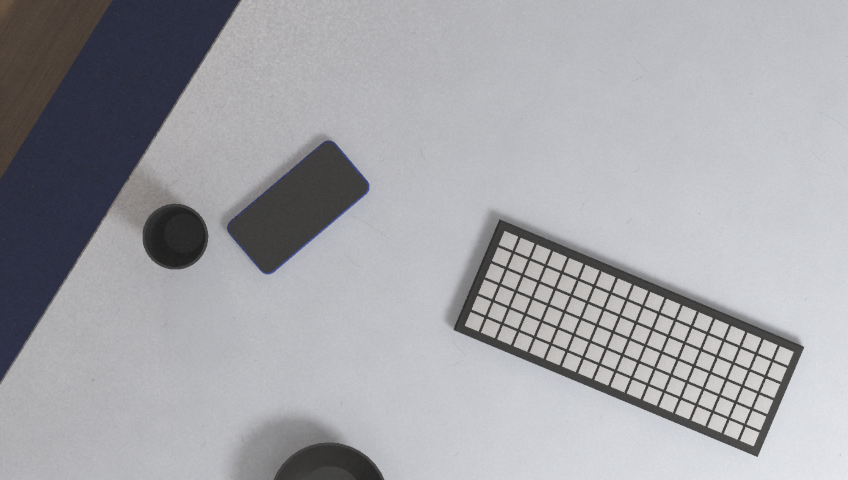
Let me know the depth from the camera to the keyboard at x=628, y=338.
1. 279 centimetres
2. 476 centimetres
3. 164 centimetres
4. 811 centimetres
1
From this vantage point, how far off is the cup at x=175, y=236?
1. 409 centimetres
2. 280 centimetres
2
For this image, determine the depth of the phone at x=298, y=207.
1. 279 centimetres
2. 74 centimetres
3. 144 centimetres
1
